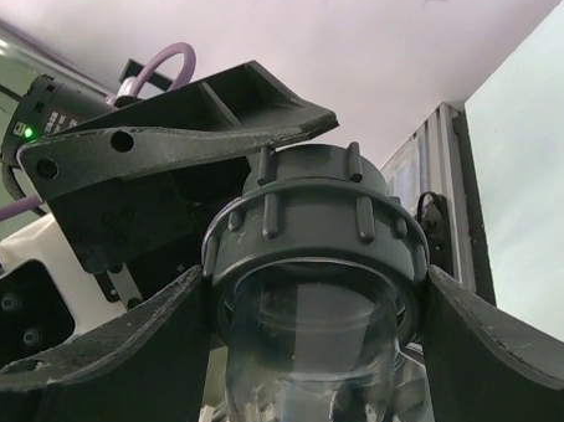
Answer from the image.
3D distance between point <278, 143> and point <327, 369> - 73mm
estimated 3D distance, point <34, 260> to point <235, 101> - 113mm
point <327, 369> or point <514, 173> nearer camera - point <327, 369>
